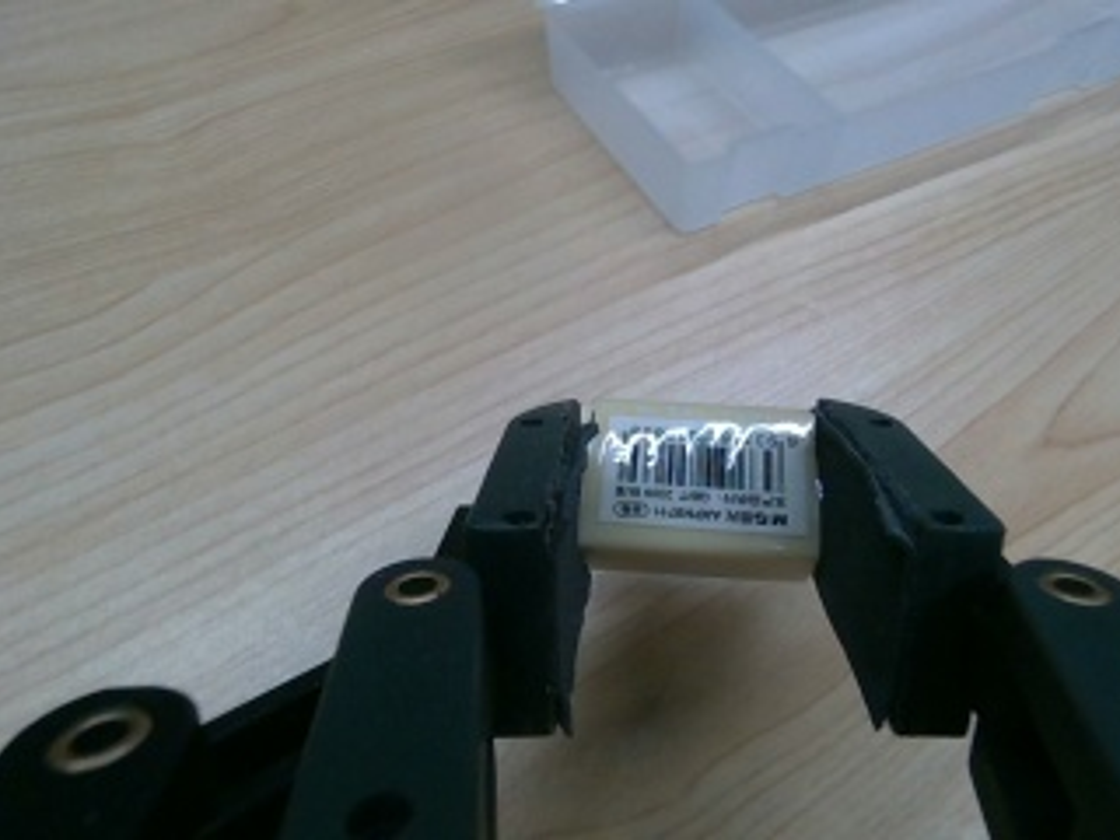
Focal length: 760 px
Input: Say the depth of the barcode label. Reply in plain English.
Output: The depth is 8.8 cm.
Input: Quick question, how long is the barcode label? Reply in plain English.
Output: Around 2.5 cm, longest side.
